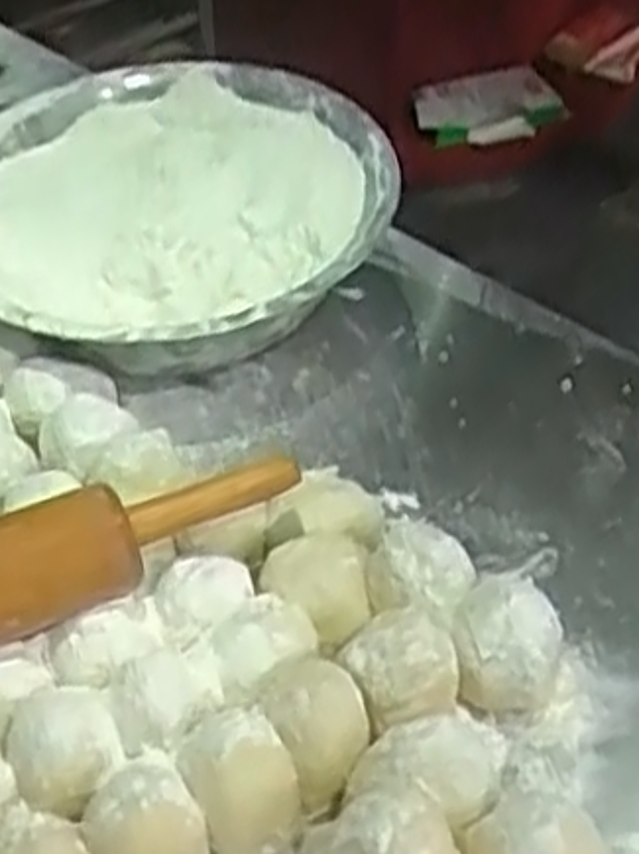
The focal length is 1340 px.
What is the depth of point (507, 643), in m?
0.59
